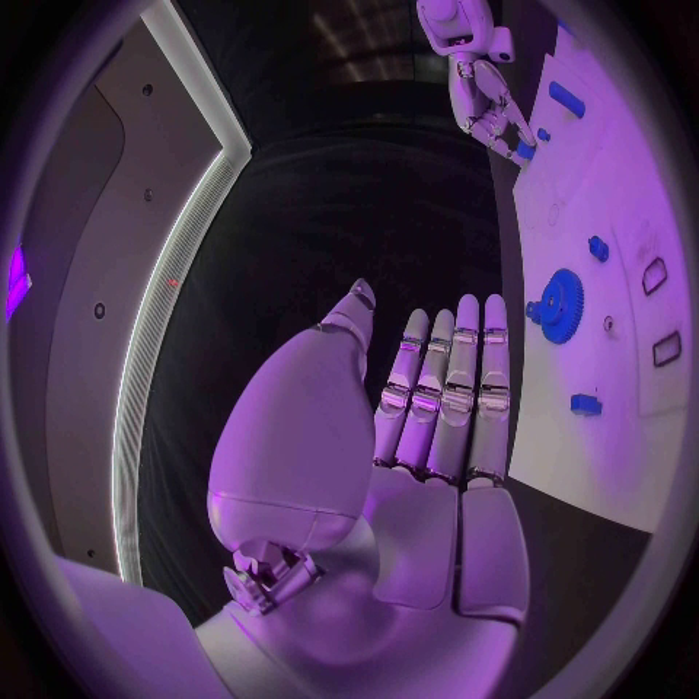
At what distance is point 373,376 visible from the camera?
1.788 feet

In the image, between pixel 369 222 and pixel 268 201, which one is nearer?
pixel 369 222

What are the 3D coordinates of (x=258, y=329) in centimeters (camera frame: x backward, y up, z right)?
(-67.2, 6.1, -34.4)

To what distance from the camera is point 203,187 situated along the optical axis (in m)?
0.91

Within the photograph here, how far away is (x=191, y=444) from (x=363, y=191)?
3.656 feet

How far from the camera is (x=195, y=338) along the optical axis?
2.445 ft

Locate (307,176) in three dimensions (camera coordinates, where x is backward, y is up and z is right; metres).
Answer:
(-0.855, 0.720, -0.231)

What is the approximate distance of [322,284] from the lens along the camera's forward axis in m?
0.66

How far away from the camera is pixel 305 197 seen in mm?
812

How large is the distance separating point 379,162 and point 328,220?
37.5cm

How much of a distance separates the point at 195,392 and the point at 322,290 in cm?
63.5

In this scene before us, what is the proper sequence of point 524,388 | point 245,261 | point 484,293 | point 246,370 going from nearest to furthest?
point 524,388
point 484,293
point 246,370
point 245,261

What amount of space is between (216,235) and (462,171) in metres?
1.33

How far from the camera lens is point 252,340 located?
2.186ft

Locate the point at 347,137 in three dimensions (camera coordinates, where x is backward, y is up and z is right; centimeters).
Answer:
(-89.1, 99.2, -3.1)

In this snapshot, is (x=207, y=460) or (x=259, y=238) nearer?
(x=207, y=460)

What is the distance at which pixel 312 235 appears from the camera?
0.73 metres

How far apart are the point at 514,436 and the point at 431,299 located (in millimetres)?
431

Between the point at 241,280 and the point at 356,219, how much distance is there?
0.53 meters

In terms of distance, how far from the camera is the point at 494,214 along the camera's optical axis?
0.58 metres

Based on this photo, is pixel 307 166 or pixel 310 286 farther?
pixel 307 166

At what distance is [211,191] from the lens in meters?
0.96

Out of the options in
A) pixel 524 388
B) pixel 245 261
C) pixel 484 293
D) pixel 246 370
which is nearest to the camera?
pixel 524 388
